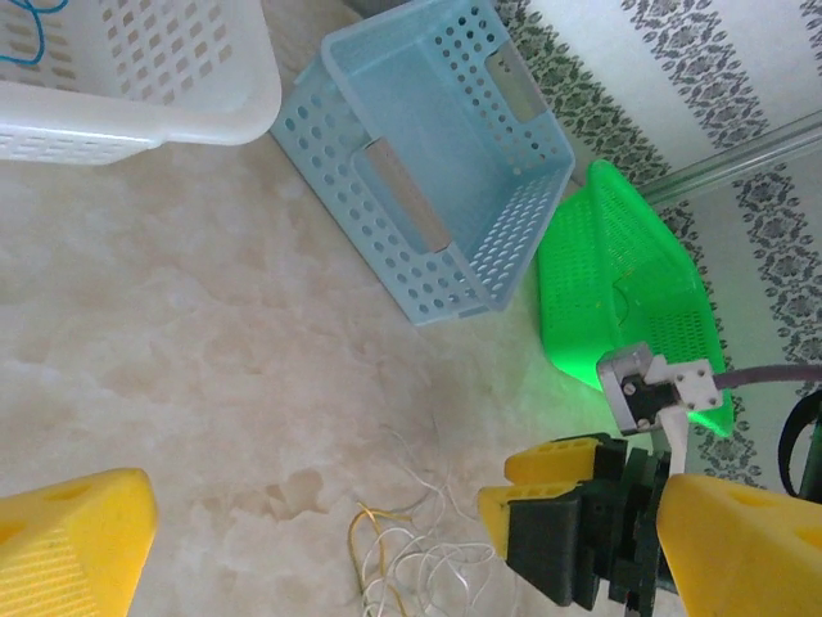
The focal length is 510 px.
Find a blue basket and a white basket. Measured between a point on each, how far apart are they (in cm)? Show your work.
Blue basket: pixel (420, 129), depth ≈ 48.8 cm
White basket: pixel (132, 76), depth ≈ 25.5 cm
Difference across the image ≈ 16.5 cm
Depth difference = 48.8 − 25.5 = 23.3 cm
Distance = √(difference across the image² + depth difference²) = √(16.5² + 23.3²) = 28.6 cm
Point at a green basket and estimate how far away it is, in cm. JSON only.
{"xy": [637, 273], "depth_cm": 74.6}
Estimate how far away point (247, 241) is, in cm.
31.9
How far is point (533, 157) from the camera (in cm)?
55.3
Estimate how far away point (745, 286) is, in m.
0.734
